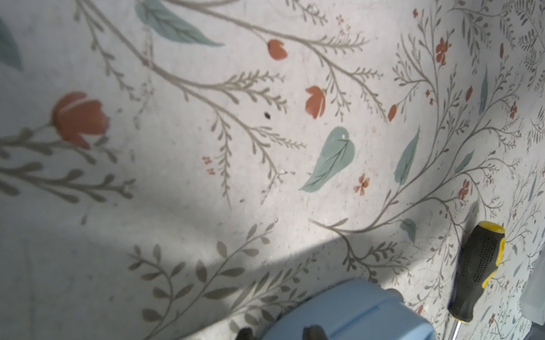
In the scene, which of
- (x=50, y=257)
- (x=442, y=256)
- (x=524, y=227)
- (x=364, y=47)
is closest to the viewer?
(x=50, y=257)

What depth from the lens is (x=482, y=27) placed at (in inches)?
6.79

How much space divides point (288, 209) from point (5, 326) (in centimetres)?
8.6

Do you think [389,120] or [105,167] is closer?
[105,167]

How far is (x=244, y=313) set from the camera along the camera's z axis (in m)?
0.105

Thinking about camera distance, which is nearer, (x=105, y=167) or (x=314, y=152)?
(x=105, y=167)

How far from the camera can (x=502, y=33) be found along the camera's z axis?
19.0 cm

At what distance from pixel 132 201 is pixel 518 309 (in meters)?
0.561

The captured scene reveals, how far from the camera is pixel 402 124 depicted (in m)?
0.143

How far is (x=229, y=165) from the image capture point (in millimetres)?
91

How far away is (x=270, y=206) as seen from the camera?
0.104m

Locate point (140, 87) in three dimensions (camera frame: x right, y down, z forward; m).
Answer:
(-0.035, -0.020, 0.074)

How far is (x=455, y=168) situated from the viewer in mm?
187

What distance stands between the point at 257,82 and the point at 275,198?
4.0 cm

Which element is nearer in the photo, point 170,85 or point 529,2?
point 170,85

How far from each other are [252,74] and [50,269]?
0.249ft

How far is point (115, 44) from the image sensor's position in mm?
69

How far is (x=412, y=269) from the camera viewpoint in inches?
7.04

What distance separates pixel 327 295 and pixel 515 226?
0.302 meters

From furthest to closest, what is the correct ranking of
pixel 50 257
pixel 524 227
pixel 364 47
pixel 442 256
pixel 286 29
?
pixel 524 227 > pixel 442 256 > pixel 364 47 > pixel 286 29 > pixel 50 257

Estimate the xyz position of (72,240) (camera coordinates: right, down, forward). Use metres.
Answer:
(-0.052, 0.017, 0.070)

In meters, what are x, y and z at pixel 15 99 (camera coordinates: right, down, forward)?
(-0.056, -0.014, 0.061)

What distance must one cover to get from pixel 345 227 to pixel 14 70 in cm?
12.4
